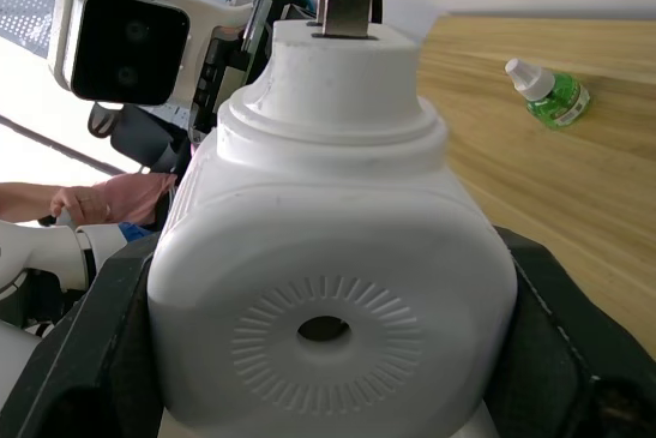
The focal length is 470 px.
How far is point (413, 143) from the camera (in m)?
0.068
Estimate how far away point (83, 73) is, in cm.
17.3
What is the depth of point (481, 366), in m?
0.073
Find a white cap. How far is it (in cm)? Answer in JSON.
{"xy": [534, 82], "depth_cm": 42.5}
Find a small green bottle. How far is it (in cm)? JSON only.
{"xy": [558, 100], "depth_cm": 43.3}
